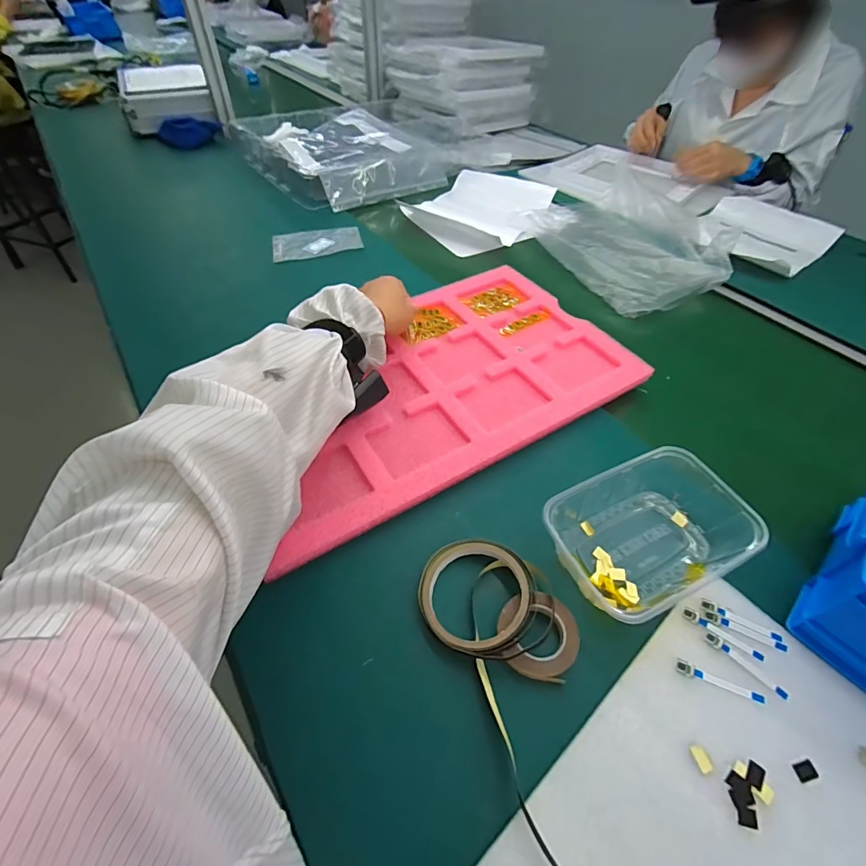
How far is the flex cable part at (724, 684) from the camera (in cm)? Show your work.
Edge pixels: (675, 664), (766, 703)
True size ≈ 7.3 cm
Apparent size = √((766 − 675)² + (703 − 664)²) = 99 px
Focal length ≈ 420 px
Distance from the camera = focal length × true size / apparent size = 420 × 7.3 / 99 = 31.0 cm
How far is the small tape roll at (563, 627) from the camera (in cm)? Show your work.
Edge pixels: (538, 591), (538, 681)
True size ≈ 7.2 cm
Apparent size = 681 − 591 = 90 px
Distance from the camera = focal length × true size / apparent size = 420 × 7.2 / 90 = 33.6 cm
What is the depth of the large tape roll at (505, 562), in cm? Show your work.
Edge pixels: (475, 539), (475, 658)
True size ≈ 9.9 cm
Apparent size = 658 − 539 = 119 px
Distance from the camera = focal length × true size / apparent size = 420 × 9.9 / 119 = 34.9 cm
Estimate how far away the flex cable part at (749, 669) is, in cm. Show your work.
Edge pixels: (706, 634), (790, 698)
True size ≈ 8.0 cm
Apparent size = √((790 − 706)² + (698 − 634)²) = 106 px
Distance from the camera = focal length × true size / apparent size = 420 × 8.0 / 106 = 31.7 cm
